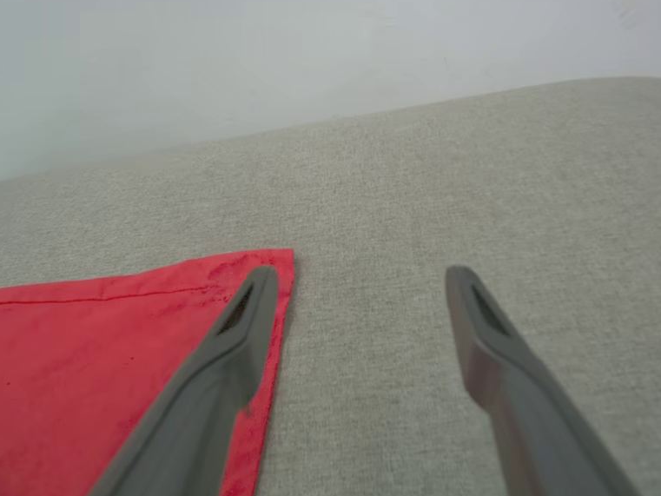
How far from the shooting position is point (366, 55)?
49.6 cm

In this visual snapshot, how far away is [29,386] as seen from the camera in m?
0.21

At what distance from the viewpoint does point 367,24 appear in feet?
1.55

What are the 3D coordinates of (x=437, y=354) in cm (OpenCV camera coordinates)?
(4.6, 4.5, 17.7)

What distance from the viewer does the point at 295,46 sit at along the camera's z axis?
491mm

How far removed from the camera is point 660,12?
1.471 feet

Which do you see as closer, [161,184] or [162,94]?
[161,184]

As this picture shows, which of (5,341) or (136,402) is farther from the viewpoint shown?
(5,341)

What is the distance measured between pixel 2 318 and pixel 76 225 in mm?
83

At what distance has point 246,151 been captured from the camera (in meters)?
0.35

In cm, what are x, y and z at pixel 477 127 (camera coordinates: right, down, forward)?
(10.7, -8.9, 30.4)

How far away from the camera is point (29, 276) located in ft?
0.90

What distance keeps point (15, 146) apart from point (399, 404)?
0.65 meters

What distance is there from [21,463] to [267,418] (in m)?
0.11

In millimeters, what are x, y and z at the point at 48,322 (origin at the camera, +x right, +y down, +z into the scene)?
(-153, 41, 236)

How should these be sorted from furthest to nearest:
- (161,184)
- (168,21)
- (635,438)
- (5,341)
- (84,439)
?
1. (168,21)
2. (161,184)
3. (5,341)
4. (84,439)
5. (635,438)

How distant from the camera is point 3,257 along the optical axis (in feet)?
0.97

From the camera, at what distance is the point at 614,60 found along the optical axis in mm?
487

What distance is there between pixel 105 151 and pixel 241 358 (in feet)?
1.97

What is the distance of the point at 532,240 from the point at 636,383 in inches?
3.24

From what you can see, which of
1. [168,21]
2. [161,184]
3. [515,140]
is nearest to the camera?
[515,140]

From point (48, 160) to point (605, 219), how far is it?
2.187ft

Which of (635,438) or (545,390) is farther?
(635,438)
